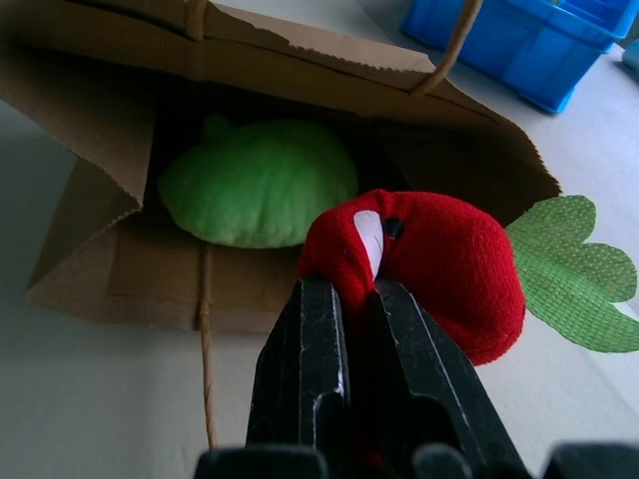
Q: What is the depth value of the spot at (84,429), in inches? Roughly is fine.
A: ~5 inches.
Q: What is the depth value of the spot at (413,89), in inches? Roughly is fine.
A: ~6 inches.
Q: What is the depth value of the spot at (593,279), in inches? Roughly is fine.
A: ~5 inches.
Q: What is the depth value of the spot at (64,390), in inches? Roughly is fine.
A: ~5 inches.
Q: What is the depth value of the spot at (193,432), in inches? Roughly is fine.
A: ~6 inches.
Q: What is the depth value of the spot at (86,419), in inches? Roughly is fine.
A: ~5 inches.
